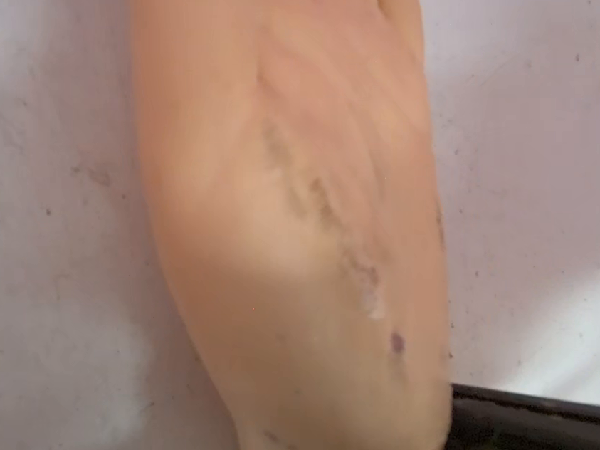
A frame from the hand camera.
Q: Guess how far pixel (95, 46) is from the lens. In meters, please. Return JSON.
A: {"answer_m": 0.092}
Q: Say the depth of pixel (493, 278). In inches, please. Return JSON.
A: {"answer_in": 7.2}
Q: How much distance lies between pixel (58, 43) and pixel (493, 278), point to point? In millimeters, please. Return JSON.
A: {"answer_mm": 155}
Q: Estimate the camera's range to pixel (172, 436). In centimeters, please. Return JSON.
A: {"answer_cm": 10.5}
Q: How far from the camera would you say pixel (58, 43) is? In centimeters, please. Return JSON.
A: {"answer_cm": 8.9}
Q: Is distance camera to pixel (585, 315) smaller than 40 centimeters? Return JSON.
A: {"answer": true}
